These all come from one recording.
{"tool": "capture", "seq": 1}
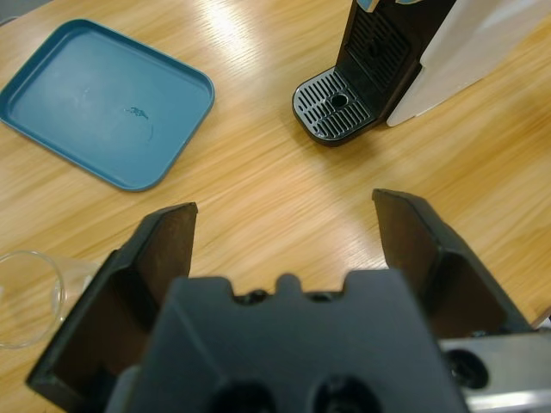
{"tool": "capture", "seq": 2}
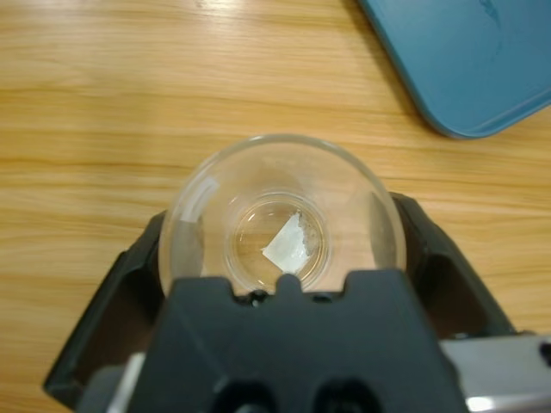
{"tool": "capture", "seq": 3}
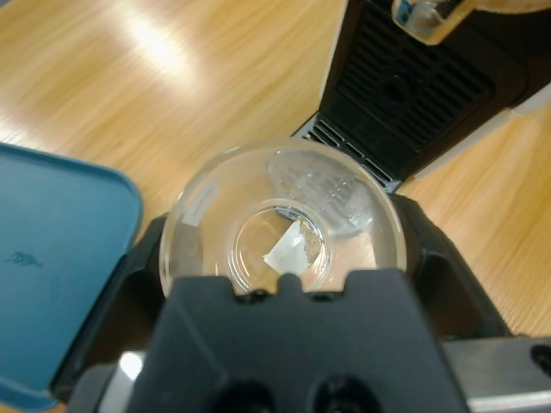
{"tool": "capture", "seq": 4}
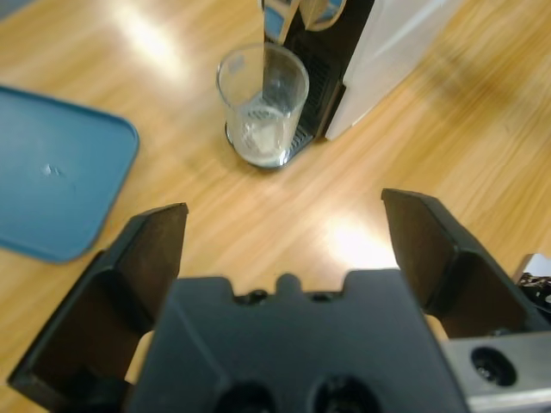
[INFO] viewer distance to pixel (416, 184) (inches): 12.3
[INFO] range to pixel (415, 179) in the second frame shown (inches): 6.4
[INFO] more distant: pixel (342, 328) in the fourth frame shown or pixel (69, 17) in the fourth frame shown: pixel (69, 17) in the fourth frame shown
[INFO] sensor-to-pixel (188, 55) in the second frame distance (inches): 6.3
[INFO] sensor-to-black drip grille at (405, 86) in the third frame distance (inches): 5.1
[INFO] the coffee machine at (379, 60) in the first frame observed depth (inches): 9.5
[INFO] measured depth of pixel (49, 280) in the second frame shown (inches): 6.0
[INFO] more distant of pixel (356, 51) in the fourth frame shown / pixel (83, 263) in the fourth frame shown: pixel (83, 263) in the fourth frame shown
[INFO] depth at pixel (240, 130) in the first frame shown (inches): 12.2
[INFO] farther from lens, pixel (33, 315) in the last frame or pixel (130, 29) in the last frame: pixel (130, 29) in the last frame
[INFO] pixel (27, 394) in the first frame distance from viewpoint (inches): 9.5
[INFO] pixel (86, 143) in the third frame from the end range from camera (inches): 6.1
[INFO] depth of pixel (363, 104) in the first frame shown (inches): 11.6
